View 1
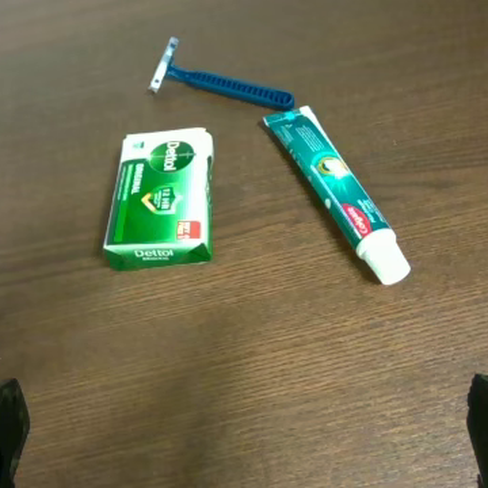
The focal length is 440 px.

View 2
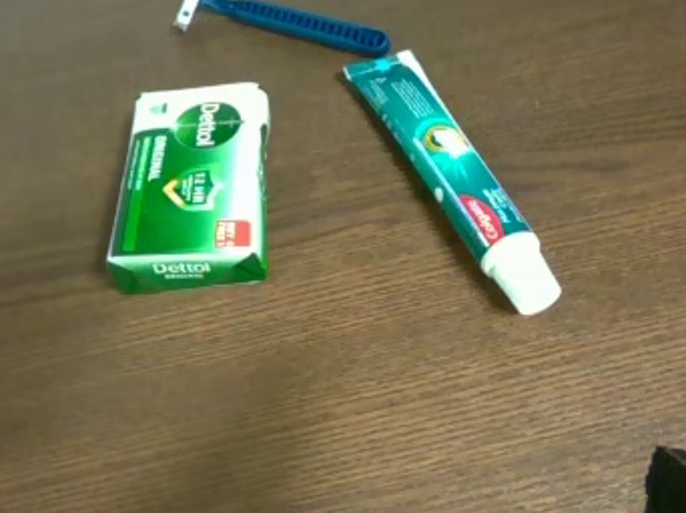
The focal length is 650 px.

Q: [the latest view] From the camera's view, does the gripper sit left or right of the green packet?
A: right
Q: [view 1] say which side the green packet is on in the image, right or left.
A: left
